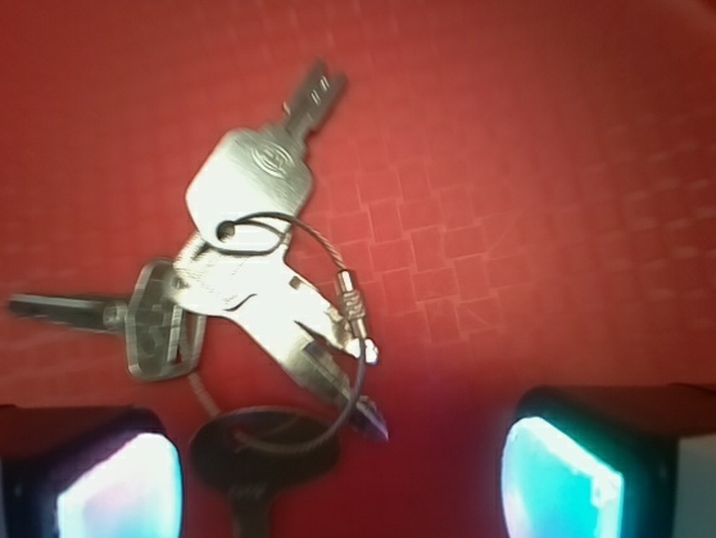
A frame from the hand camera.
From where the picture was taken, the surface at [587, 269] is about 4 in away.
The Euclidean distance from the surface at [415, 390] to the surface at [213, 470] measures 2 in.
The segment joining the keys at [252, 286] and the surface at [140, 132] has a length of 2 in.
